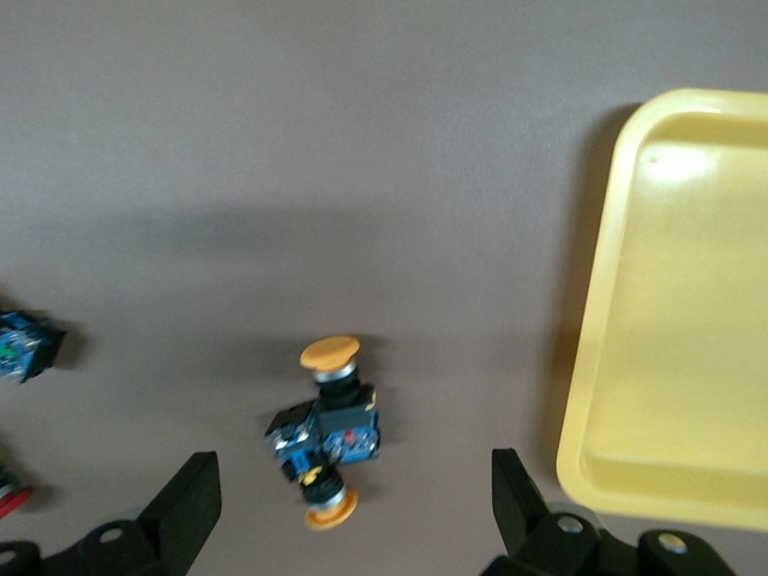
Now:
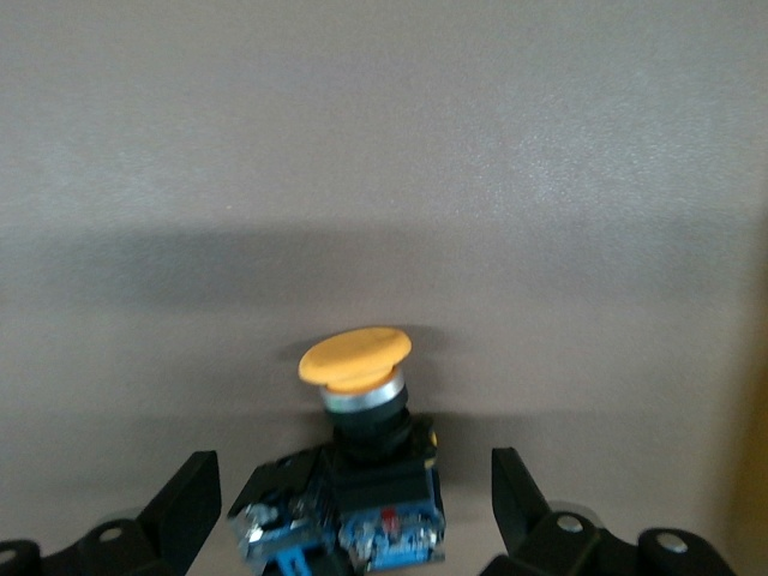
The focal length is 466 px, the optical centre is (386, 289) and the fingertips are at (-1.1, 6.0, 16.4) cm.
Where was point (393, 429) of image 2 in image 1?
[350, 390]
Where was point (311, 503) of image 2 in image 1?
[308, 428]
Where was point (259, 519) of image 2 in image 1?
[281, 437]
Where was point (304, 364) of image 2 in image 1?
[302, 357]
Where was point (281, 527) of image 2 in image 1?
[292, 441]
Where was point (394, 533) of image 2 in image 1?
[351, 443]
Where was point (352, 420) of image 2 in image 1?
[328, 385]
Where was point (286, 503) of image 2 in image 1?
[295, 429]
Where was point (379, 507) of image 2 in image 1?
[344, 429]
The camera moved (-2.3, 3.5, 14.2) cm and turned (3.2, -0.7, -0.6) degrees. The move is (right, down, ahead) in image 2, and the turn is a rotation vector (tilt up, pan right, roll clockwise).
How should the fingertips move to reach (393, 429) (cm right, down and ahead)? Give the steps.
In image 1: (350, 390)
Lens distortion: small
Corrected for the turn = (350, 390) rotated by (-3.2, 0.7, 0.6) degrees = (354, 417)
Parallax in x = 354 − 393 = -39 px
Pixels from centre = 354 − 386 = -32 px
Depth = (focal length × move right − pixels from centre × move ahead) ÷ parallax = (466 × (-2.3) − (-32) × 14.2) ÷ (-39) = (-1071.8 − (-454.4)) ÷ (-39) = -617.4 ÷ (-39) = 15.8 cm
Right of the camera = (x − centre x) × depth ÷ focal length = (393 − 386) × 15.8 ÷ 466 = 0.2 cm
Down from the camera = (y − centre y) × depth ÷ focal length = (429 − 289) × 15.8 ÷ 466 = 4.7 cm
From the fingertips = (right, down, depth) − fingertips = (0.2, 4.7, 15.8) − (-1.1, 6.0, 16.4) = (1.3, -1.3, -0.6) cm
Would closing now pinch that exact spot? maybe
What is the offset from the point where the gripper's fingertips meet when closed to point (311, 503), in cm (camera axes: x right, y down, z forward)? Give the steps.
In image 1: (308, 428)
Lens distortion: small
Corrected for the turn = (308, 428) rotated by (-3.2, 0.7, 0.6) degrees = (311, 456)
Parallax in y = 456 − 503 = -47 px
Pixels from centre = 456 − 289 = 167 px
Depth = (focal length × move down − pixels from centre × move ahead) ÷ parallax = (466 × 3.5 − 167 × 14.2) ÷ (-47) = (1631 − 2371.4) ÷ (-47) = -740.4 ÷ (-47) = 15.8 cm
Right of the camera = (x − centre x) × depth ÷ focal length = (311 − 386) × 15.8 ÷ 466 = -2.5 cm
Down from the camera = (y − centre y) × depth ÷ focal length = (503 − 289) × 15.8 ÷ 466 = 7.3 cm
From the fingertips = (right, down, depth) − fingertips = (-2.5, 7.3, 15.8) − (-1.1, 6.0, 16.4) = (-1.4, 1.3, -0.6) cm
Would closing now pinch that exact spot? maybe
